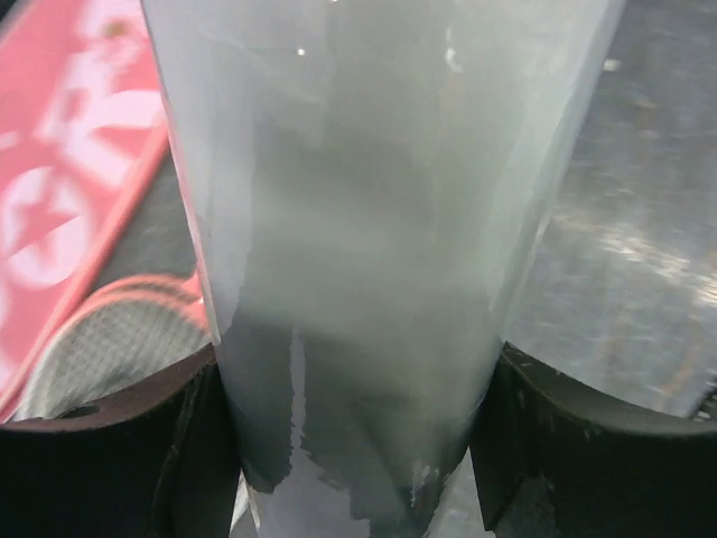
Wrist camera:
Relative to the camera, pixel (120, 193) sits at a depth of 33 centimetres.
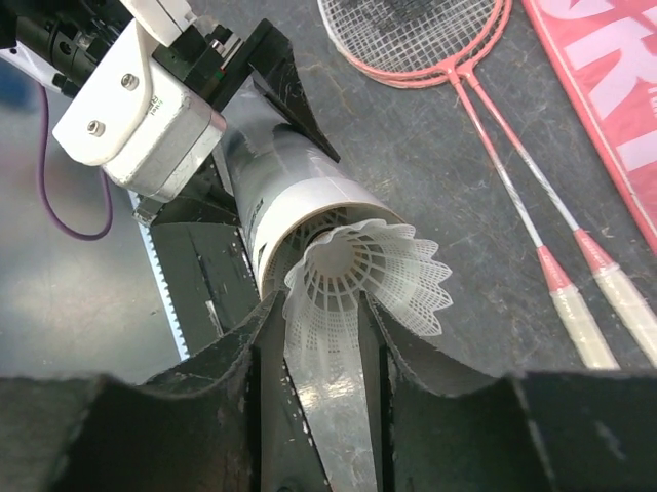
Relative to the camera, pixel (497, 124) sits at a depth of 43 centimetres.
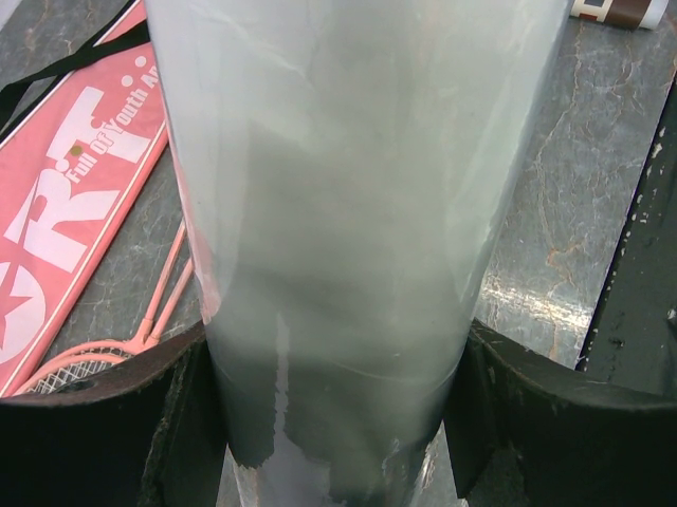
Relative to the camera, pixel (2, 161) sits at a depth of 42 centimetres.
